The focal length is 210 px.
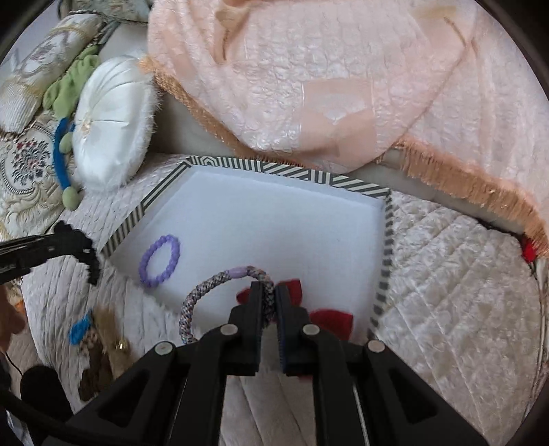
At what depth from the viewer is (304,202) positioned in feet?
0.90

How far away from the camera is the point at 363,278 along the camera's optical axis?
0.648ft

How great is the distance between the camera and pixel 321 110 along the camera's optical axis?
9.13 inches

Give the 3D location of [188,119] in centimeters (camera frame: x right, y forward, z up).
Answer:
(-17.5, 40.5, 26.3)

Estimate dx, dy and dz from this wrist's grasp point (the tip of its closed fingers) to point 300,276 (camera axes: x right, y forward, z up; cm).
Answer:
(3.5, 8.1, -0.7)

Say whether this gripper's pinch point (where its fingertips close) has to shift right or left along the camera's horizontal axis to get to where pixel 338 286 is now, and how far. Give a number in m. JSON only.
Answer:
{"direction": "right", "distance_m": 0.072}

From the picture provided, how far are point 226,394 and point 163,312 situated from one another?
0.372ft

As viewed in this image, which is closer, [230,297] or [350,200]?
[230,297]

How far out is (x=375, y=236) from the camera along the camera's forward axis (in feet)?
0.74

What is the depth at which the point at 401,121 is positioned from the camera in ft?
0.60

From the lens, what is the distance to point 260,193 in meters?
0.30

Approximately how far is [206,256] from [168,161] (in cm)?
34.3

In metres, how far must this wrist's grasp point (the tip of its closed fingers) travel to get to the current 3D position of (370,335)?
0.09

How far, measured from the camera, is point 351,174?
283 millimetres

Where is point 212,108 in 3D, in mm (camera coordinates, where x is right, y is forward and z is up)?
(-96, 325, 230)

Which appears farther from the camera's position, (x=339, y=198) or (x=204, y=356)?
(x=339, y=198)

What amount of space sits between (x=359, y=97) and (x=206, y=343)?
11.03 inches

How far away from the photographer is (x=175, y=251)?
246 mm

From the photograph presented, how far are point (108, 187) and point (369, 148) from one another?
529 millimetres

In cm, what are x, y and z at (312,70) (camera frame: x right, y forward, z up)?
(6.4, 21.9, 22.6)

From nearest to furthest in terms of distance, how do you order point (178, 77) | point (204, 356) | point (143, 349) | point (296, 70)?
point (204, 356) → point (143, 349) → point (296, 70) → point (178, 77)

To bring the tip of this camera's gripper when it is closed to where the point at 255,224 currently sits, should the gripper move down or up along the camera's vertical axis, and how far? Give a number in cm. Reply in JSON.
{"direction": "up", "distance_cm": 4.9}

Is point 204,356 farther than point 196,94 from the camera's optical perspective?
No

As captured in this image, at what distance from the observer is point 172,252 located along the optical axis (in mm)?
246

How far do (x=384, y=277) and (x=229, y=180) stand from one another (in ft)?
0.87

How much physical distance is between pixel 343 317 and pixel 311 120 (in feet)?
0.77

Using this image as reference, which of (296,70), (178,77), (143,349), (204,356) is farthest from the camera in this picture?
(178,77)
